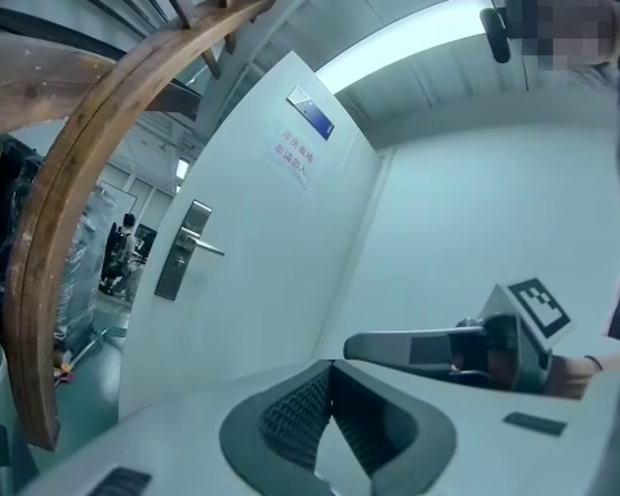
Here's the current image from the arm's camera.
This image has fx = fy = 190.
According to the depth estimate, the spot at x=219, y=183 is 0.658 m from the camera.
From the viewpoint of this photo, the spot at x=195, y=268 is 0.630 m away.
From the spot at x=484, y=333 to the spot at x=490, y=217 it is 0.919 m.
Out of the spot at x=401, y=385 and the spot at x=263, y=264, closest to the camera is the spot at x=401, y=385.
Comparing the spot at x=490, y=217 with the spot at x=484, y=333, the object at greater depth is the spot at x=490, y=217.
